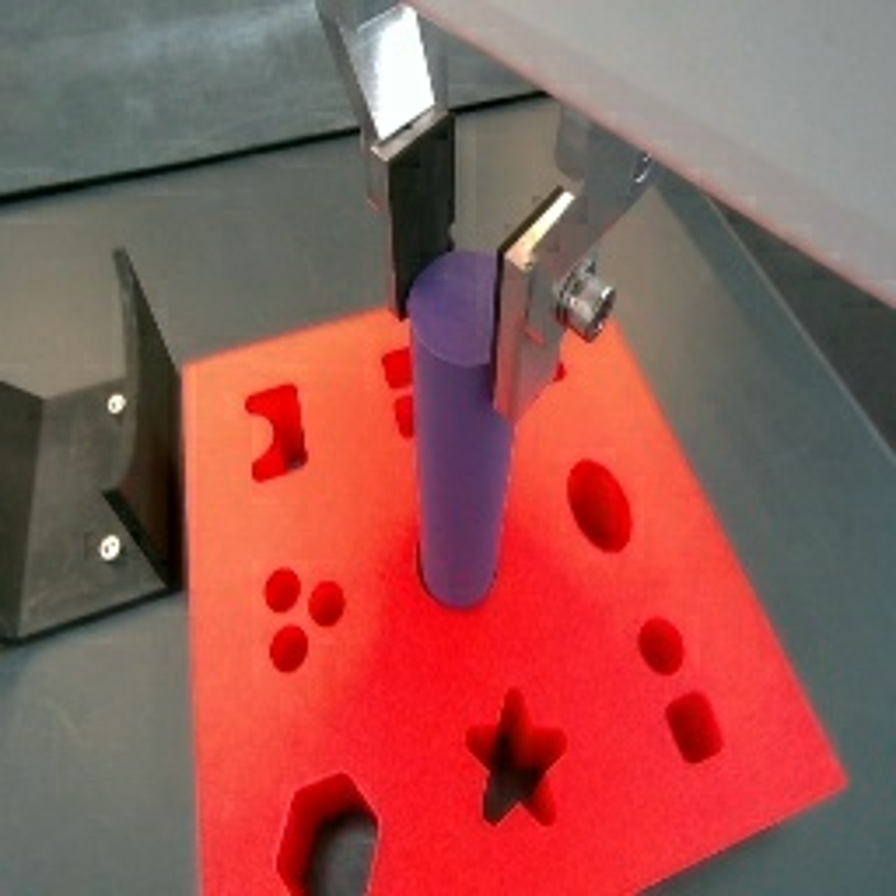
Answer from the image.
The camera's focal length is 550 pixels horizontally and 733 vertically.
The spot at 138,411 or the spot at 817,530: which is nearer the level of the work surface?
The spot at 817,530
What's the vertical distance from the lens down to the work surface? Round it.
10 inches
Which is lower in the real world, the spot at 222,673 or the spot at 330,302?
The spot at 330,302
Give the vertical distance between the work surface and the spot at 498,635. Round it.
2 inches
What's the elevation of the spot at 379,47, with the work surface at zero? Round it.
8 inches
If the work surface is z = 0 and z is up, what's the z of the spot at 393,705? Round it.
2 inches
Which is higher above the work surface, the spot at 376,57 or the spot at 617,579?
The spot at 376,57
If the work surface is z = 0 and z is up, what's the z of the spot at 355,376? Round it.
2 inches
